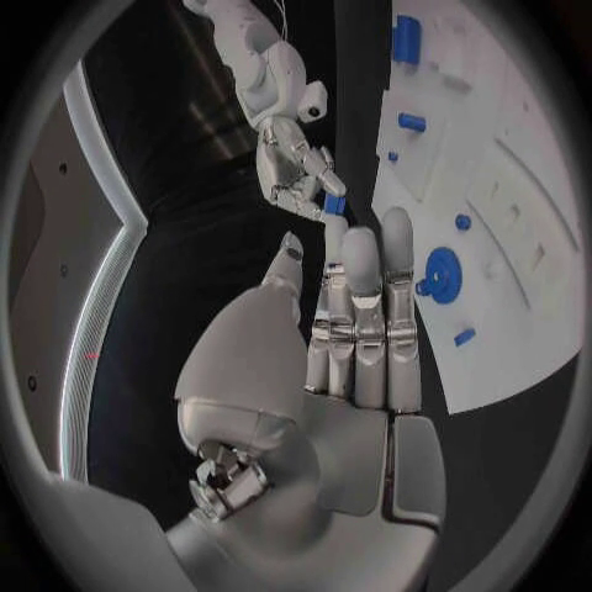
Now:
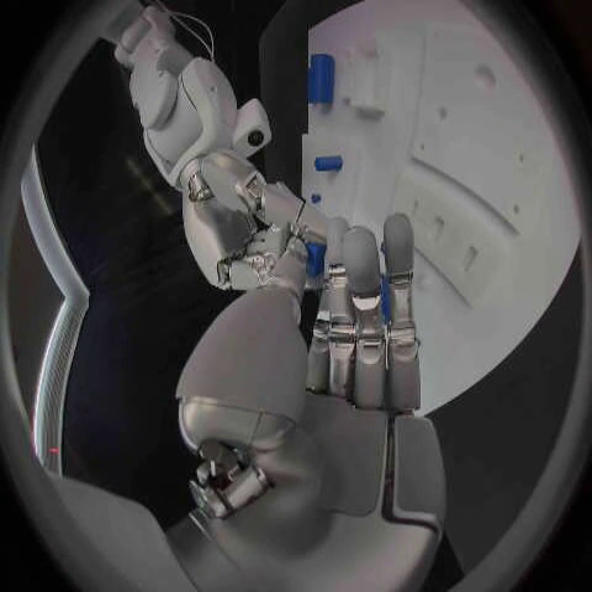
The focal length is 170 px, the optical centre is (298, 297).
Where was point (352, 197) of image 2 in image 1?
[431, 163]
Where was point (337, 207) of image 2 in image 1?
[414, 170]
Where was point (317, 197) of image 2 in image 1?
[394, 156]
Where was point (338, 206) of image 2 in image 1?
[416, 169]
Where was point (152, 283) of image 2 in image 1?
[212, 217]
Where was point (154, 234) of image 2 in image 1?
[218, 173]
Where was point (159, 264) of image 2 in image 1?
[221, 201]
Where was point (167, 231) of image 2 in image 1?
[231, 171]
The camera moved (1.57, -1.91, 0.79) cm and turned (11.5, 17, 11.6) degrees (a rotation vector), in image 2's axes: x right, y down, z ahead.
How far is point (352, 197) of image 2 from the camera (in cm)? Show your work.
In image 1: (431, 163)
Lens distortion: too large to triangulate
Estimated depth ≈ 20.2 cm
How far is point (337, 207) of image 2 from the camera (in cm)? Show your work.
In image 1: (414, 170)
Lens distortion: too large to triangulate
Estimated depth ≈ 23.6 cm
